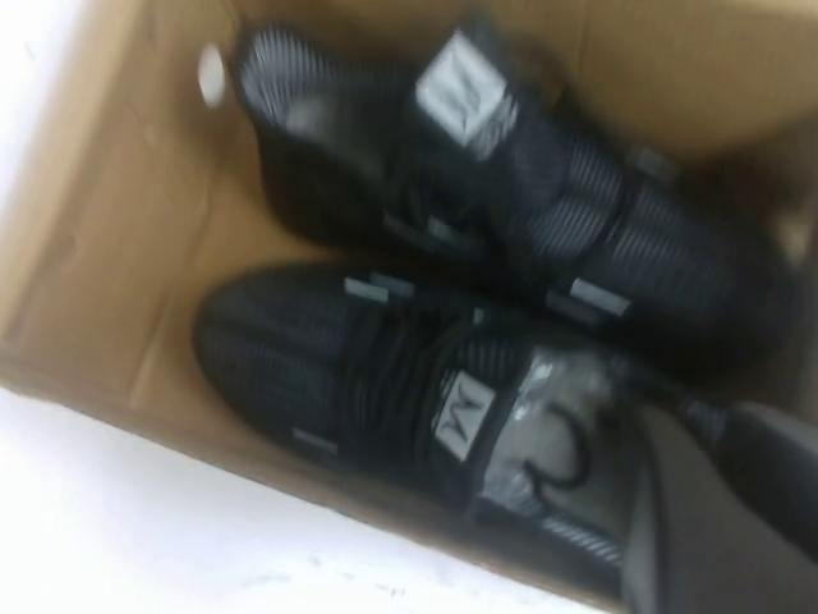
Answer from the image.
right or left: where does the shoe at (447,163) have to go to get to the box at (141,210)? left
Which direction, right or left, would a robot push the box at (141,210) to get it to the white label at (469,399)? right
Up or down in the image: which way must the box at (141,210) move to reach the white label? down
